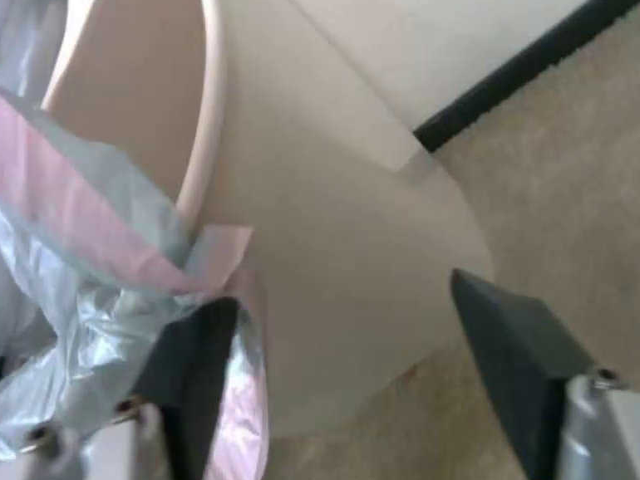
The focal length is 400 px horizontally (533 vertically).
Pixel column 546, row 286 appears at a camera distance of 56 cm.
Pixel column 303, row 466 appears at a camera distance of 69 cm.
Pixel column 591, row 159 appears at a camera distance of 59 cm.
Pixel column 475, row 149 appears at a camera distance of 73 cm.
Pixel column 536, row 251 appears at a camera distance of 60 cm.
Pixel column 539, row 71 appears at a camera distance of 70 cm.
